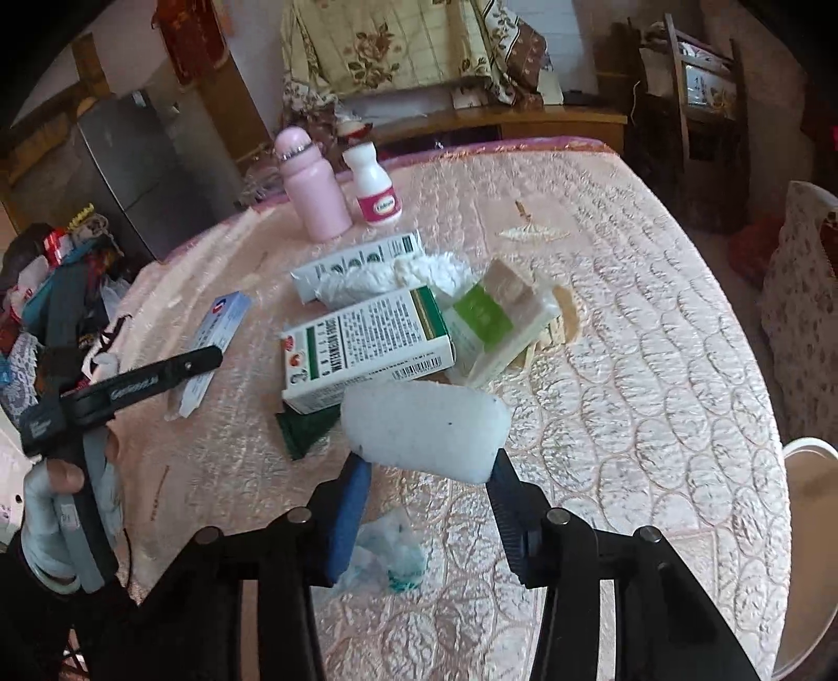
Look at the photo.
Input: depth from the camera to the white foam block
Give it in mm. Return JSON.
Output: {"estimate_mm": 95}
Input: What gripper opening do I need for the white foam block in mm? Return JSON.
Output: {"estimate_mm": 29}
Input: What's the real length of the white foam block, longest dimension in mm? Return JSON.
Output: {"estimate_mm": 56}
